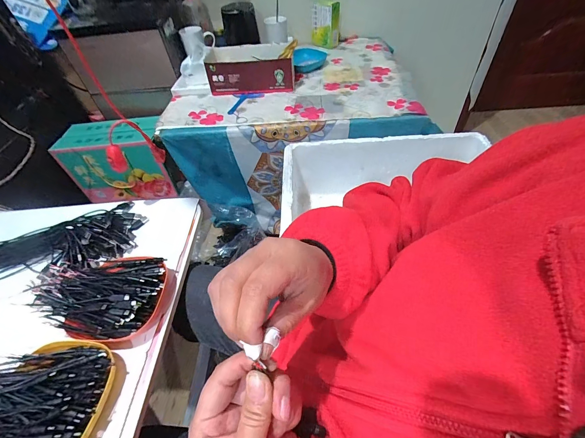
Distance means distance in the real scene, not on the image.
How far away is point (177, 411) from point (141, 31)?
1.052m

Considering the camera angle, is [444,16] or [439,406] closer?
[439,406]

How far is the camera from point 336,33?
100.5cm

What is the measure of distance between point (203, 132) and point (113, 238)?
357 millimetres

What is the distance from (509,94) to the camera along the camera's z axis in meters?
1.539

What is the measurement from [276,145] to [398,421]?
0.683m

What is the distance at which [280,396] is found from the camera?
19.4cm

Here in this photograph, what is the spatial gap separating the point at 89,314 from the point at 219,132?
1.664 ft

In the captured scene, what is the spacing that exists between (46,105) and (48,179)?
0.729 feet

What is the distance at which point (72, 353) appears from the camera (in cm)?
38.0

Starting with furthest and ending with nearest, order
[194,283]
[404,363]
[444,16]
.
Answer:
[444,16], [194,283], [404,363]

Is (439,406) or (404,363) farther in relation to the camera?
(404,363)

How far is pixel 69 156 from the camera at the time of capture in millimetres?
890

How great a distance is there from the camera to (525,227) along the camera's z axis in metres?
0.192

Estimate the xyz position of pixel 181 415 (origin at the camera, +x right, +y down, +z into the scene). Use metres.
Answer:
(-0.295, 0.524, 0.762)

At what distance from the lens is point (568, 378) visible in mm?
137

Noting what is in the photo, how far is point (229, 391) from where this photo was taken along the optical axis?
20.0 centimetres

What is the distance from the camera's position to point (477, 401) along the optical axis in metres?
0.177

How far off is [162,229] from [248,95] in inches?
19.57

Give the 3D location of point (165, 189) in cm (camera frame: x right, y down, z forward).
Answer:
(-44.5, -10.3, 100.3)

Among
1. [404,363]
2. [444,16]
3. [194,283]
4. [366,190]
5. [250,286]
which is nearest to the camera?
[250,286]

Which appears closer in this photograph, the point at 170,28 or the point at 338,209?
the point at 338,209

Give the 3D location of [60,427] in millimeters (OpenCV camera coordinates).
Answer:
(-257, 231, 317)
